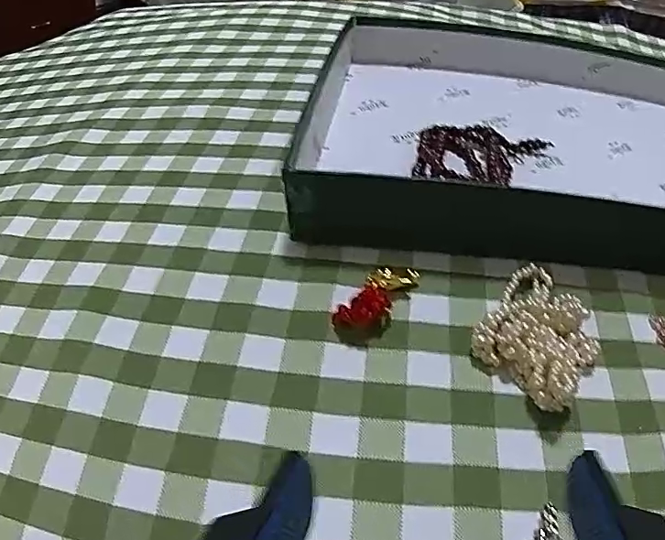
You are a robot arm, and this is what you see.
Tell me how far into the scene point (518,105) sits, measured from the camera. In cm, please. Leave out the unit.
33

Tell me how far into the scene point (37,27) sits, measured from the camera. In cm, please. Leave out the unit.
175

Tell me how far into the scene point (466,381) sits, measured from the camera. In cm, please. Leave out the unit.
18

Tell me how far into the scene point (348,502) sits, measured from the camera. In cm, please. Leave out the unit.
15

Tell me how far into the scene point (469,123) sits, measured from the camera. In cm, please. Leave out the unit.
31

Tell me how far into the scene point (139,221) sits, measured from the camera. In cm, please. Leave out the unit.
25

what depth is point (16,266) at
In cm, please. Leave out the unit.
23

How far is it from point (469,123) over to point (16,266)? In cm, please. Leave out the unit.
25

